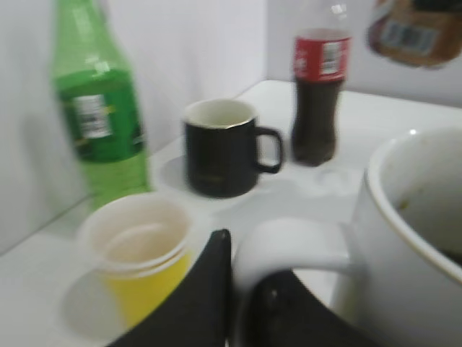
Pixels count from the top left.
- the cup at pixel 224,166 how wide
Answer in inches. Format: JSON
- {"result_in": 4.1}
- how far between the cup at pixel 224,166 and the handle at pixel 275,169
Answer in inches. Format: JSON
- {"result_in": 2.3}
- At what distance from the camera does the bottle at pixel 92,72 appear in inches? Format: JSON
- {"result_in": 9.9}
